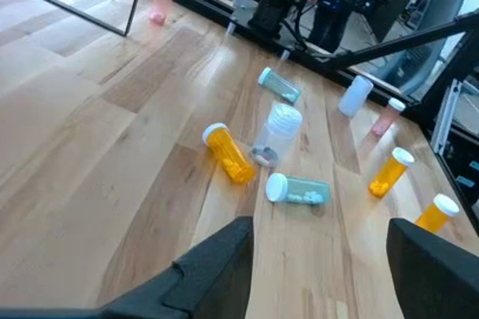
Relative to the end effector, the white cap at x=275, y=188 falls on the left.
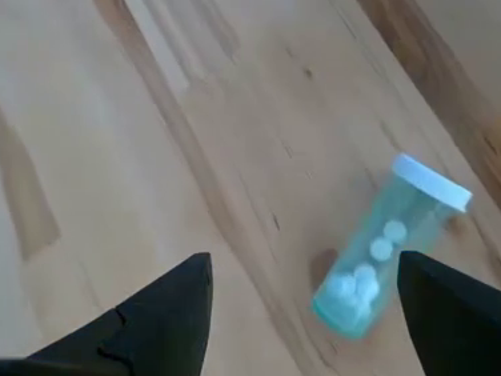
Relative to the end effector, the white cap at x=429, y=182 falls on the right.
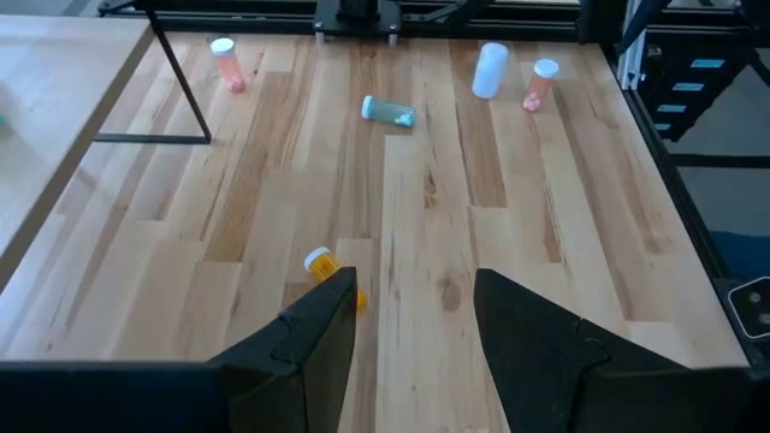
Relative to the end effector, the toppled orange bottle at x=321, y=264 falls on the left.
